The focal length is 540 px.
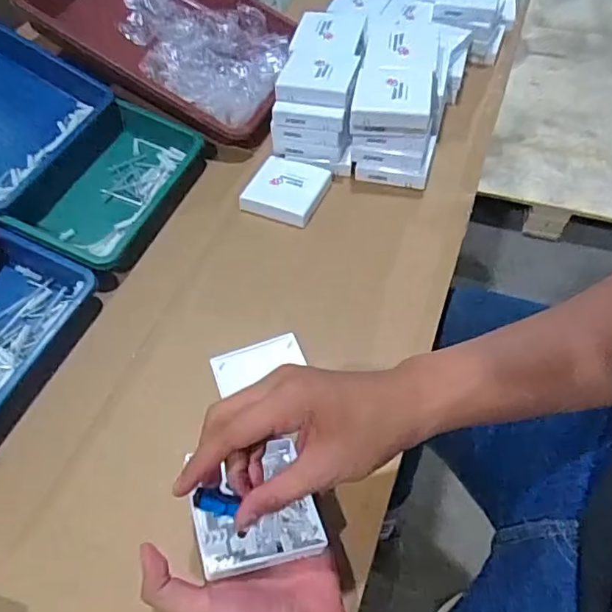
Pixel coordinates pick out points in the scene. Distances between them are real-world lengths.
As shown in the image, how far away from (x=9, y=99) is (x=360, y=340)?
1.670ft

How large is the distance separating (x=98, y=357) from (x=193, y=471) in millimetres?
246

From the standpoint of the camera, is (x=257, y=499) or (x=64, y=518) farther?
(x=64, y=518)

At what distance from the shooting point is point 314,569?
38.4 centimetres

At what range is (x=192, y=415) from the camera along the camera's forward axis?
1.661 feet

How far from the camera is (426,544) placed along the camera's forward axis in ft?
3.610

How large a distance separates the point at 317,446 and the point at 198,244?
34.0 centimetres

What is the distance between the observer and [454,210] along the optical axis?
2.136ft

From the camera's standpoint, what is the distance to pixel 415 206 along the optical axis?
25.71 inches

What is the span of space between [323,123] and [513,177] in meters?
1.143

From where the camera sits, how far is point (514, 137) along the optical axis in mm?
1742

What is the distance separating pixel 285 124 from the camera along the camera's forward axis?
2.122 ft

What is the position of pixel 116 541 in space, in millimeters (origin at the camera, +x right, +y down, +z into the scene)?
(-157, 194, 447)

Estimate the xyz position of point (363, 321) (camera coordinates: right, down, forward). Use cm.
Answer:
(5.6, 1.6, 55.0)

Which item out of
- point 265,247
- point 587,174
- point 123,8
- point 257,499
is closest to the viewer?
point 257,499

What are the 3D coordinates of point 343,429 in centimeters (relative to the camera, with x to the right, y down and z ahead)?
(2.2, 7.5, 33.8)

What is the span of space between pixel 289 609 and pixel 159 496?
164mm

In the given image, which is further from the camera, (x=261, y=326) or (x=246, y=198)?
(x=246, y=198)

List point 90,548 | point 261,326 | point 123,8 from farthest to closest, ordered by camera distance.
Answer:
1. point 123,8
2. point 261,326
3. point 90,548

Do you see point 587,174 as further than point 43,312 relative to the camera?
Yes

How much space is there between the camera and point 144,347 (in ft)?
1.745

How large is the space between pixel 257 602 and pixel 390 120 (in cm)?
48.6

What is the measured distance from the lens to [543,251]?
153.6 cm
